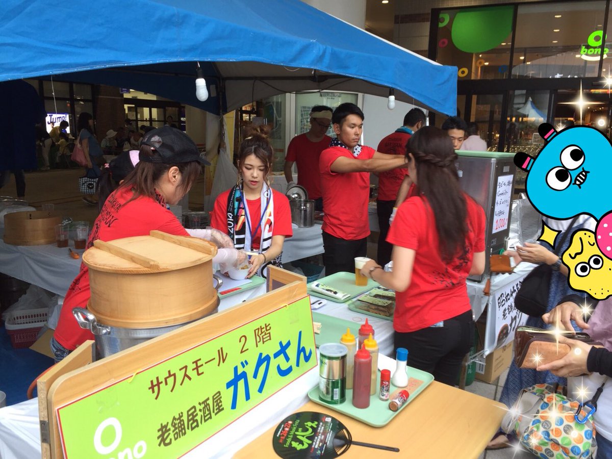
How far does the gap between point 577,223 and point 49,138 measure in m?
16.9

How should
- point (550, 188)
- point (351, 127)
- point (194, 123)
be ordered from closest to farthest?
point (550, 188)
point (351, 127)
point (194, 123)

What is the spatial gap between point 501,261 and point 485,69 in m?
7.47

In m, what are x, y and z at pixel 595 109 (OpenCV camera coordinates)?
(5.33, -2.21, 8.30)

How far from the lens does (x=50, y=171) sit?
15523 millimetres

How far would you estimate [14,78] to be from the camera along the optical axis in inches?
59.2

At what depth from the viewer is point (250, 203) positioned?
2639 millimetres

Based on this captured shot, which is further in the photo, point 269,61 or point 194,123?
point 194,123

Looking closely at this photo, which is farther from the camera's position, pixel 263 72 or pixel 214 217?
pixel 263 72

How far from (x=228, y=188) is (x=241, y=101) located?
114cm

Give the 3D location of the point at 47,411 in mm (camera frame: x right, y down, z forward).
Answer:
(-529, 372, 922)

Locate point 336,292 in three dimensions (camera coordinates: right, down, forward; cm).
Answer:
(16, 33, 238)

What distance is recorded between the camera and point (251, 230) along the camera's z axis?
2.64 metres

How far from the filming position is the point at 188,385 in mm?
1172

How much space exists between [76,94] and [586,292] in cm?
1777

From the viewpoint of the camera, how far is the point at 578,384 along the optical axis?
1.48 metres

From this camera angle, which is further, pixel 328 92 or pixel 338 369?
pixel 328 92

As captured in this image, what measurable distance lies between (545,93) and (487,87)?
104cm

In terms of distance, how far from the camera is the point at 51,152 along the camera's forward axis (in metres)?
15.6

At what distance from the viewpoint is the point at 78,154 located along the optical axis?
8242 mm

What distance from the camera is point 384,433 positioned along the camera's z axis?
135 cm

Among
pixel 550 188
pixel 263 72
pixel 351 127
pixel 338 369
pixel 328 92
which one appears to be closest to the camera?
pixel 338 369

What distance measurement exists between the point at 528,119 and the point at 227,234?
25.6ft
